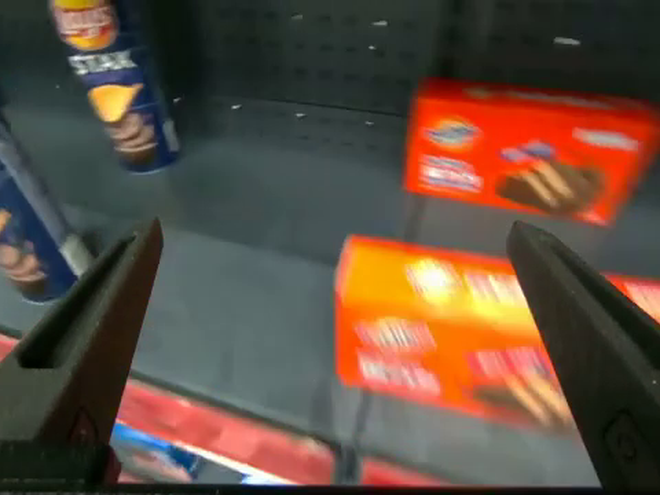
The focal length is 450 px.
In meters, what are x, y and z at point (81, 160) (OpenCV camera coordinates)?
(-0.278, -0.098, 0.487)

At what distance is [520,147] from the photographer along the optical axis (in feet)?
1.25

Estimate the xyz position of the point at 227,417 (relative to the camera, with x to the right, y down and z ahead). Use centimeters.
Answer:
(-7.0, 11.6, 30.2)

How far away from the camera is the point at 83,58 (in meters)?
0.39

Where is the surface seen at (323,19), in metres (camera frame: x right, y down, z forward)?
(-0.006, -0.210, 0.411)

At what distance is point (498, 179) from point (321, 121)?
0.19m

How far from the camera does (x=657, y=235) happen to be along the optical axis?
1.300 ft

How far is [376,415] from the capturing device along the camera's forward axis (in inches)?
11.73

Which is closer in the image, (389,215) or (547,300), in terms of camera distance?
(547,300)

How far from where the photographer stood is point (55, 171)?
0.47m

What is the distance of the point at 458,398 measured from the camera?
0.935 feet

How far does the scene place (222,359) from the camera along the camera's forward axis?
0.33 meters

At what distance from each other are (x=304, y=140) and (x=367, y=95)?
0.09 meters

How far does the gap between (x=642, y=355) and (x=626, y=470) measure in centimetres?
2.1

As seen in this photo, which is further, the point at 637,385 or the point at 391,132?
the point at 391,132

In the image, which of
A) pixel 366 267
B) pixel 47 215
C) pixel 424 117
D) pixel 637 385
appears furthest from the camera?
pixel 424 117

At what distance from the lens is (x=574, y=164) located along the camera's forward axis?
37.9 centimetres

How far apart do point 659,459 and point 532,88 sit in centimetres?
38.9

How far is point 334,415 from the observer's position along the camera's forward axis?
11.75 inches

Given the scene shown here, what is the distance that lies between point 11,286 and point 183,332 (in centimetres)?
16.6

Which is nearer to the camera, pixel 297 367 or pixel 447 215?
pixel 297 367

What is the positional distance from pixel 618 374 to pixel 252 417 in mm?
258

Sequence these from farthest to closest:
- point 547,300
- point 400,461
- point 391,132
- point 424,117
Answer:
1. point 391,132
2. point 424,117
3. point 400,461
4. point 547,300
